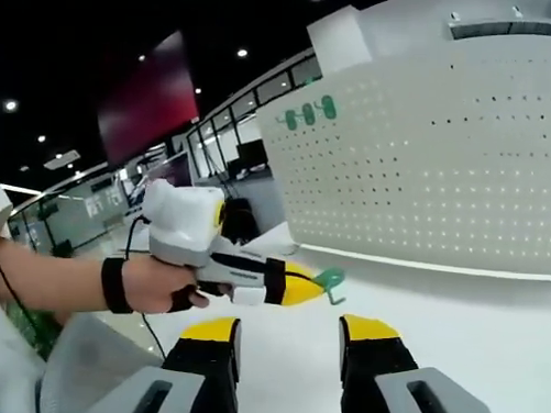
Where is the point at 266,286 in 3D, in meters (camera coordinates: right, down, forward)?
(-0.009, 0.076, 0.212)

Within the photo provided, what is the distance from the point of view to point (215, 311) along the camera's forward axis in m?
0.43

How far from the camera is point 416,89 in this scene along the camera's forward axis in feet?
0.86

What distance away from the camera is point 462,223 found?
0.28m

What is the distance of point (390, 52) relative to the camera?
79.69 inches

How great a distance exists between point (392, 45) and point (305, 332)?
296.5cm

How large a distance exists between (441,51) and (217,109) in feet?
19.23

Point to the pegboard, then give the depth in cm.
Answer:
[462,147], 24.3 cm

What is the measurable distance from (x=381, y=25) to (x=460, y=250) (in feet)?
9.65

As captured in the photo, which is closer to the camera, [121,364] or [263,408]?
[263,408]

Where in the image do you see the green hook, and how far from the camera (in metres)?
[329, 282], 0.236 metres

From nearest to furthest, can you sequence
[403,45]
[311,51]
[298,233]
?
[298,233] < [403,45] < [311,51]

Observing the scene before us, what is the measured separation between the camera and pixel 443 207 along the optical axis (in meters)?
0.30

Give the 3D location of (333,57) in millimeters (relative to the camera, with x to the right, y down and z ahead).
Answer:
(676, -1815, 2337)

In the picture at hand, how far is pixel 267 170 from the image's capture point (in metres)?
2.95

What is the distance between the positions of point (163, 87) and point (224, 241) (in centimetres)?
66.0

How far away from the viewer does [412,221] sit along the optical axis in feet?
1.15

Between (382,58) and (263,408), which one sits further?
(382,58)

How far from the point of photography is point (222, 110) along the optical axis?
5290 mm
